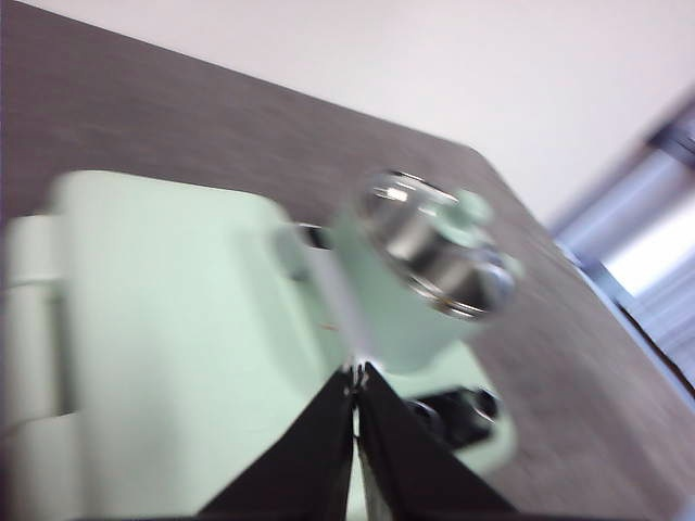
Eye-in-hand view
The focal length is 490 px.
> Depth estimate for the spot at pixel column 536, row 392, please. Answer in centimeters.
roughly 60.1 cm
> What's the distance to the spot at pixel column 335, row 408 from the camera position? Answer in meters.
roughly 0.097 m
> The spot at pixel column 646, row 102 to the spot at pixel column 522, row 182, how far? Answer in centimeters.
roughly 36.3 cm
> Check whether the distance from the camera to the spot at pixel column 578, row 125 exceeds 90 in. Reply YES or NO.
NO
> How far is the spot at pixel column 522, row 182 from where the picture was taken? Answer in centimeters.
roughly 132.6 cm
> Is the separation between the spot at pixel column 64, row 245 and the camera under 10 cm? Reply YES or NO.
NO
